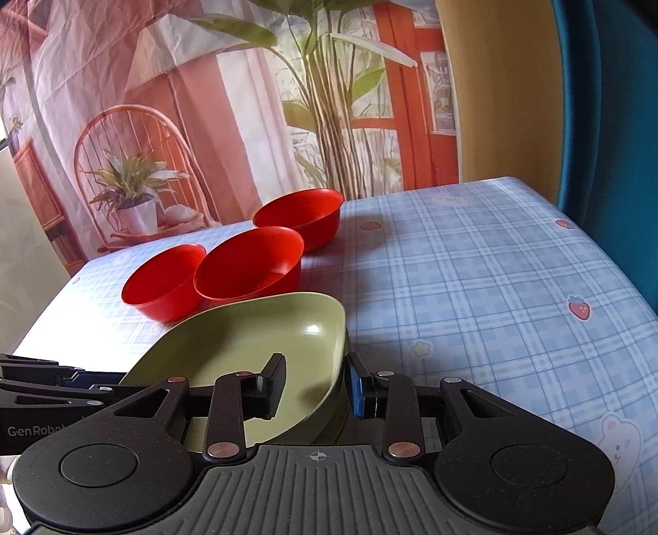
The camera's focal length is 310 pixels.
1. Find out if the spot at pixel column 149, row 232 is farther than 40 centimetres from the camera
yep
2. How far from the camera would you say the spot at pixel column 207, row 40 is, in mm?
391
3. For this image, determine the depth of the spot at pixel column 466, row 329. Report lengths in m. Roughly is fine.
0.23
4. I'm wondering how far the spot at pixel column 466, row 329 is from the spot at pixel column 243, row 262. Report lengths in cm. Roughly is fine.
24
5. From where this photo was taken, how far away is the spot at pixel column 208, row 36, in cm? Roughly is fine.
38
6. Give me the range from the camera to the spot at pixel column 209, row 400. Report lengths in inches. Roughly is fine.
3
